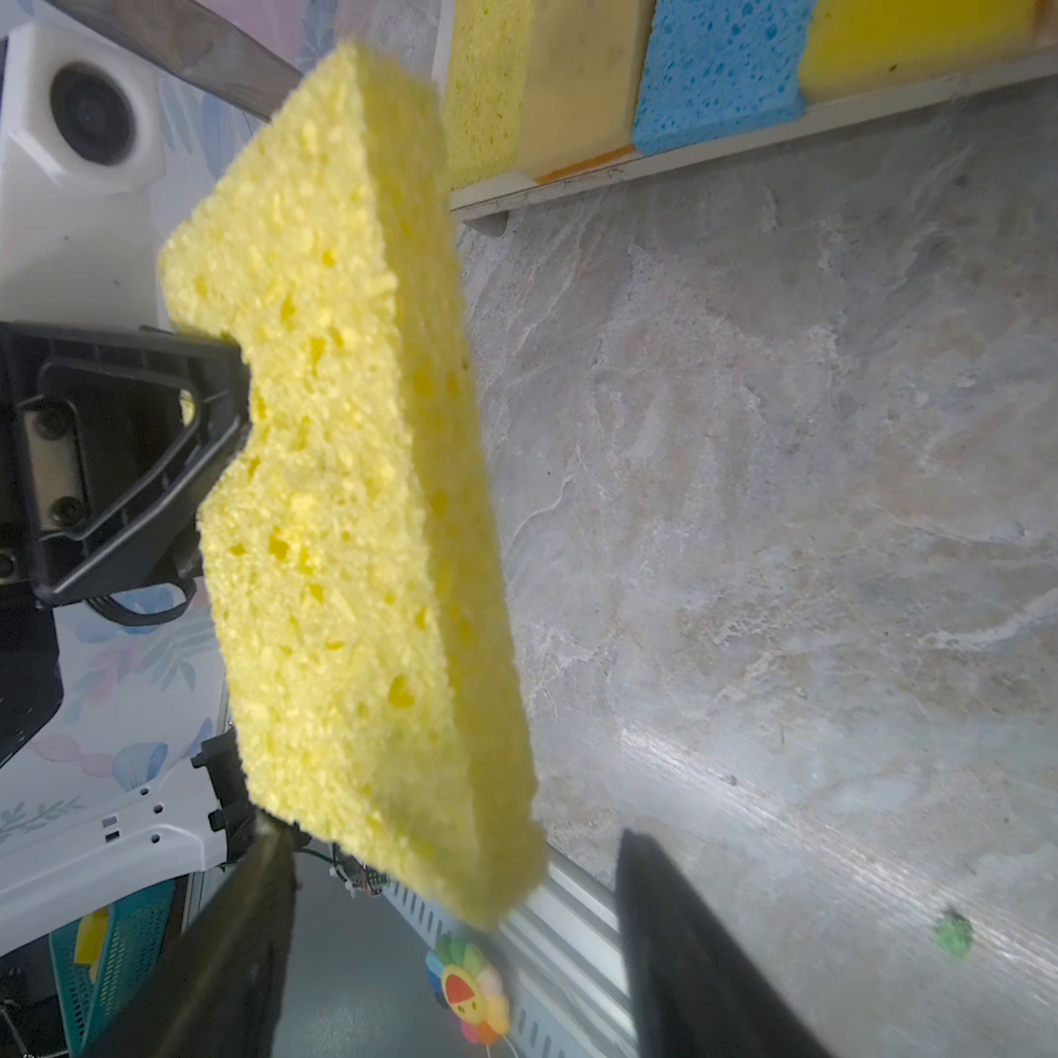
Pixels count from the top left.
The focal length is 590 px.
- Quick question, how long is the yellow sponge at pixel (353,578)?
- 12.9cm
- Which is nearer to the camera, would you say: the blue sponge at pixel (718,85) or the yellow sponge at pixel (353,578)?
- the yellow sponge
